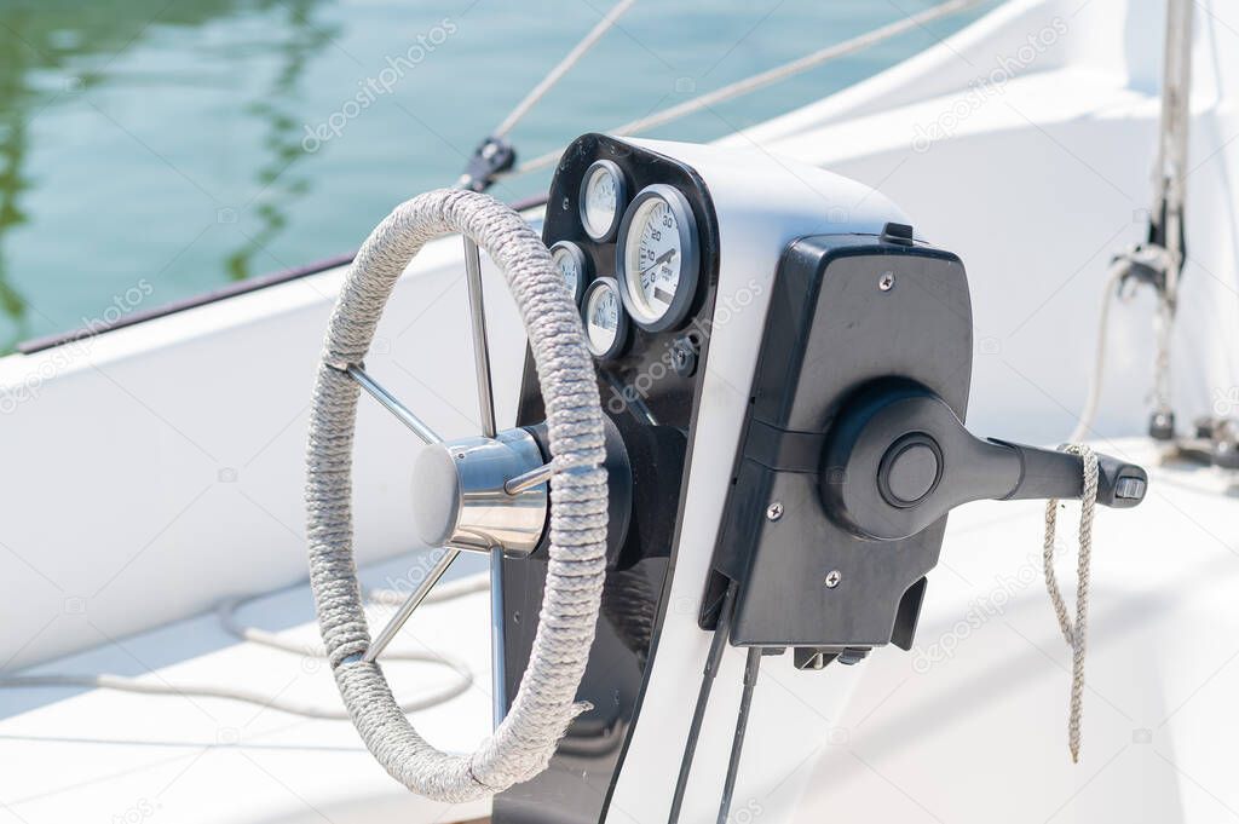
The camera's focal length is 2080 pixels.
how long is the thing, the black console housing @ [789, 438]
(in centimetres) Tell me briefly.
23.9 centimeters end to end.

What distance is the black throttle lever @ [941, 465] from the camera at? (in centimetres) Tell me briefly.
Somewhere near 117.7 centimeters.

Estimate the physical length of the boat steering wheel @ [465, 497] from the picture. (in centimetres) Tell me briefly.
Estimated 33.4 centimeters.

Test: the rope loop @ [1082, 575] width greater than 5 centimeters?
No.

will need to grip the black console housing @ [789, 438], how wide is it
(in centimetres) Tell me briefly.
I'd say 12.5 centimeters.

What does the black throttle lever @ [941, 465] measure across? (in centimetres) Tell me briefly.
6.6 centimeters

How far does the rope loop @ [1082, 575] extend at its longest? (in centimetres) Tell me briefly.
It's 20.2 centimeters long.

